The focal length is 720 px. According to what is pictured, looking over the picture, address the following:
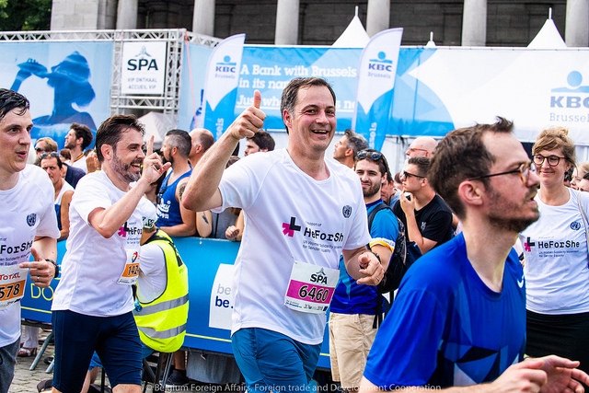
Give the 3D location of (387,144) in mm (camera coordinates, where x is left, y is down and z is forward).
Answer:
(-2240, -1258, 17234)

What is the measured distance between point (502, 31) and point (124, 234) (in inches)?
1242

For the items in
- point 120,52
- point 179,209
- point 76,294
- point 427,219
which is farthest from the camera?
point 120,52

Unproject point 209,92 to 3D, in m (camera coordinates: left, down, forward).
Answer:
(2.04, -2.49, 17.22)

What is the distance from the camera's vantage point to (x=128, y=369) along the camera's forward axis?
4723 millimetres

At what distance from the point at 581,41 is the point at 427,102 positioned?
11.4 metres

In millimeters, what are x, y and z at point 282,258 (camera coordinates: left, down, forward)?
(64, 320, 3725)

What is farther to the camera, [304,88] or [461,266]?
[304,88]

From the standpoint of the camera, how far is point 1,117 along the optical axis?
4.11 meters

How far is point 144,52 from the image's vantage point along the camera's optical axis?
2039cm

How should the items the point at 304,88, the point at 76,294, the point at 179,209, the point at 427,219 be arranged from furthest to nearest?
1. the point at 179,209
2. the point at 427,219
3. the point at 76,294
4. the point at 304,88

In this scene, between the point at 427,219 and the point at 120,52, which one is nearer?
the point at 427,219

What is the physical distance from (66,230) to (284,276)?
4877 millimetres

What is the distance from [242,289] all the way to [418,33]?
3266cm

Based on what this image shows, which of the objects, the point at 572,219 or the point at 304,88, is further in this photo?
the point at 572,219

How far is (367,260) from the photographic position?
12.3 feet

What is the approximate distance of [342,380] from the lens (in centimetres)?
561

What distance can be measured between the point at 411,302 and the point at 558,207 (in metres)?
3.33

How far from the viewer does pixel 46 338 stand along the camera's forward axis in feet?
27.8

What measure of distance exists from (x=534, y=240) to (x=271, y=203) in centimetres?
237

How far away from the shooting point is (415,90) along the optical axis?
55.4ft

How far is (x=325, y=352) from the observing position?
21.9 feet

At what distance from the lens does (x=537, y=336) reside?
5.12 metres
